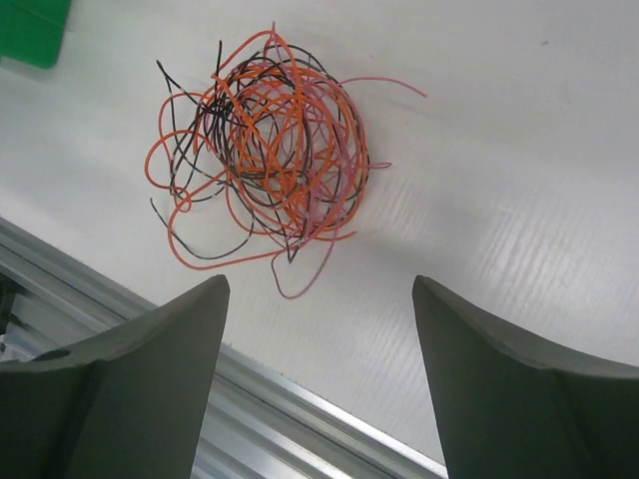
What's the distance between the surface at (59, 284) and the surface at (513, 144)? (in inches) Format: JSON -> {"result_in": 14.8}
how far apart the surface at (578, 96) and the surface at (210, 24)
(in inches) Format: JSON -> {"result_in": 9.8}
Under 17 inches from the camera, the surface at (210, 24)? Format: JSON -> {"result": true}
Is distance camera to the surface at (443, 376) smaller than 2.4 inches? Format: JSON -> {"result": false}
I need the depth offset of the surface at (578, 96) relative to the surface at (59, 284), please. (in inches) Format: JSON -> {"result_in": -4.9}
